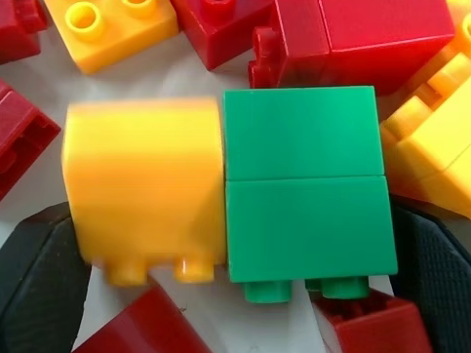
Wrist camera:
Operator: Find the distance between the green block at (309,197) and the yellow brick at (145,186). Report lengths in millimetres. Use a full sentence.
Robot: The straight-line distance between the green block at (309,197) and the yellow brick at (145,186) is 33 millimetres.
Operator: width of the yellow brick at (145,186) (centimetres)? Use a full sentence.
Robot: A gripper closing on the yellow brick at (145,186) needs an opening of about 3.1 centimetres.
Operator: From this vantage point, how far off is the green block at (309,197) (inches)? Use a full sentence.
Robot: The camera sees the green block at (309,197) at a depth of 3.1 inches.
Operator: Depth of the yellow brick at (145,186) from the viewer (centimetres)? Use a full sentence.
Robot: The range from the camera to the yellow brick at (145,186) is 7.8 centimetres.
